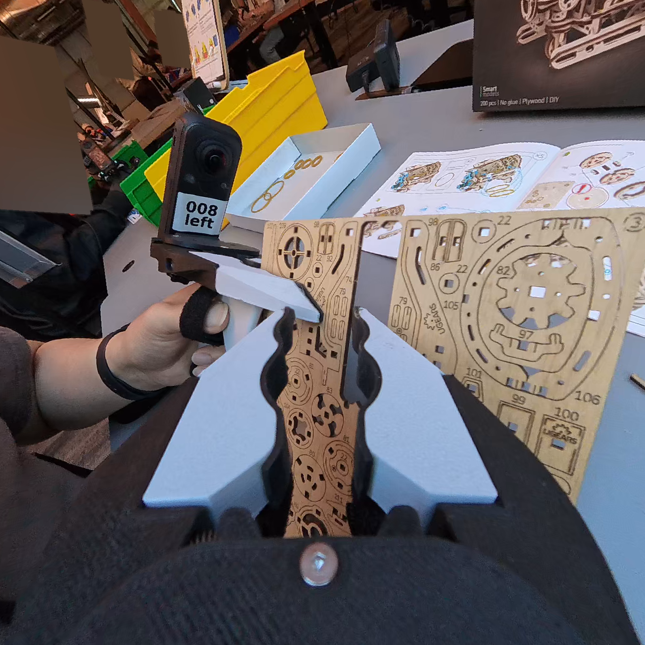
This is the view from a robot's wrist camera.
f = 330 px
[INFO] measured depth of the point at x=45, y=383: 12.8 inches
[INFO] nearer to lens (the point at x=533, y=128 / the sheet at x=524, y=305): the sheet at x=524, y=305
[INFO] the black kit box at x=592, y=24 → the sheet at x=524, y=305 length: 10.8 inches
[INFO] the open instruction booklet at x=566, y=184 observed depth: 9.3 inches
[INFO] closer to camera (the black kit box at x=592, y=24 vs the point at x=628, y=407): the point at x=628, y=407
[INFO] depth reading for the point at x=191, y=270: 7.5 inches
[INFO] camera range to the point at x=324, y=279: 6.4 inches
